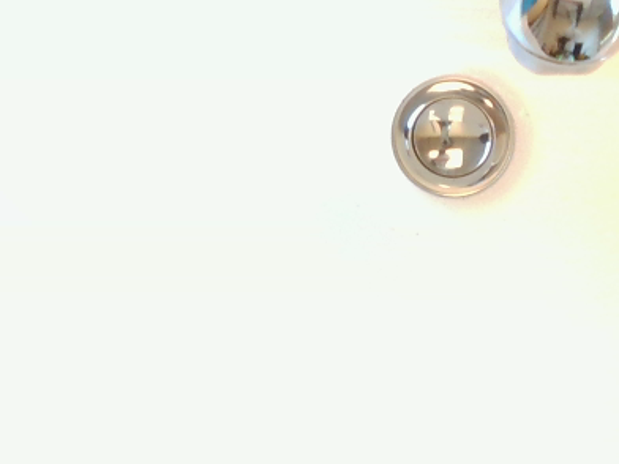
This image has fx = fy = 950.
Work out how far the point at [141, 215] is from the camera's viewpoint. 18.8 inches.
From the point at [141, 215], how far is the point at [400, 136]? 5.3 inches.
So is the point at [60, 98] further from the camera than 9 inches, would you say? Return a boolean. True
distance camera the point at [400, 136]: 18.7 inches.
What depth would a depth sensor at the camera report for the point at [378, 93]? 18.9 inches.
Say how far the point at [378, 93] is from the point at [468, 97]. 1.8 inches.
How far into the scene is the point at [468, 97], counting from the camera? 18.7 inches.
